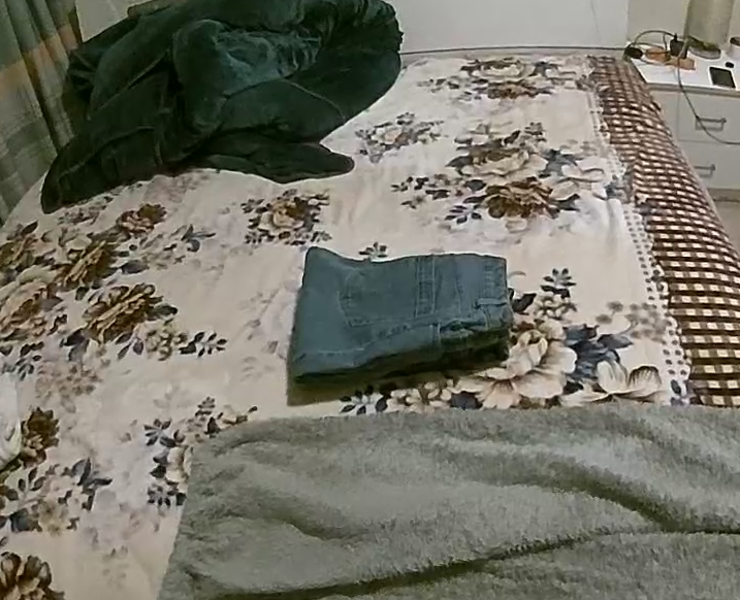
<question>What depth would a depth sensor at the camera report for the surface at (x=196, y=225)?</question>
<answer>Roughly 147.1 centimeters.</answer>
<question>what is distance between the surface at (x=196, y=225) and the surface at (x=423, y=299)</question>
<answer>It comes to 70.5 centimeters.</answer>
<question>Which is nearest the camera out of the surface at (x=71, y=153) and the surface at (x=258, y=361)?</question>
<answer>The surface at (x=258, y=361) is closer to the camera.</answer>
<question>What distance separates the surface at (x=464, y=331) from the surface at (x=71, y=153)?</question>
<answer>It comes to 143.7 centimeters.</answer>
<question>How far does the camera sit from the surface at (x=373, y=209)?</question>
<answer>Roughly 139.7 centimeters.</answer>
